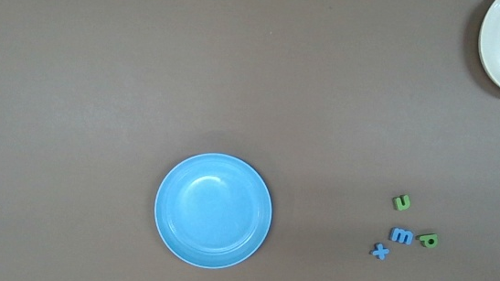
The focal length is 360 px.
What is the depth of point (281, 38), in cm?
60.9
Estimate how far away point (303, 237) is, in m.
0.639
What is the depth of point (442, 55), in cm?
62.0
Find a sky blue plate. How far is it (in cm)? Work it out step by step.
Position in the image: (212, 204)
Opposite edges: (154, 210), (271, 210)
Size in pixels = 271 - 154 = 117 px
Physical size ≈ 19.9 cm
Depth = focal length · physical size / size in pixels = 360 · 19.9 / 117 = 61.2 cm
